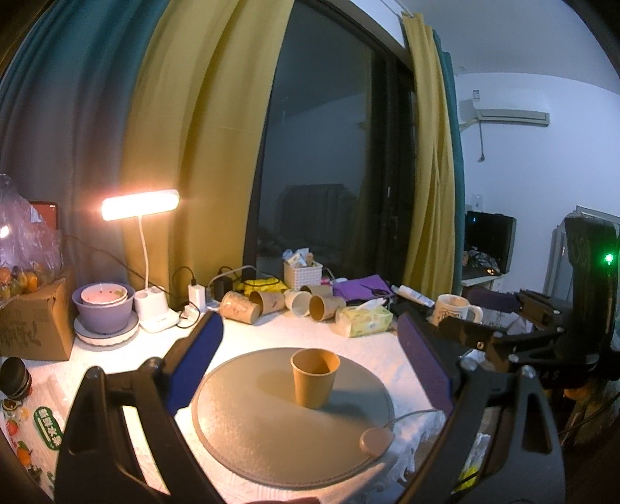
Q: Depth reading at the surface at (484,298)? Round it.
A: About 7 inches
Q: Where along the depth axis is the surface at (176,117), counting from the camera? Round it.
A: About 17 inches
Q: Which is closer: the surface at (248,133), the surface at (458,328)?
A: The surface at (458,328)
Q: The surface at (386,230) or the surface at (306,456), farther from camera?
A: The surface at (386,230)
